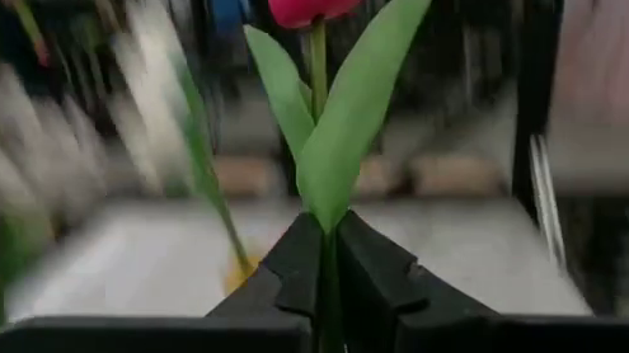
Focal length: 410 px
Give the depth of pixel [189, 264] relative to the camera. Measure in millimetres. A rough figure will do. Answer: 583
Estimate how far from the lens pixel [153, 291] is. Measure in millimetres. A rough figure will do. Answer: 536
I'd like the distance from the camera to pixel [135, 283]. Measure in millimetres. A rough figure will do. Answer: 553
Can you see whether pixel [228, 301] or pixel [558, 259] is farther from the camera? Answer: pixel [558, 259]
Looking at this photo, what's the depth of pixel [62, 285]? Measure in millimetres. A rough figure will do. Answer: 561
Give me the depth of pixel [586, 170]. Measure in millimetres. A rough figure will do. Answer: 716
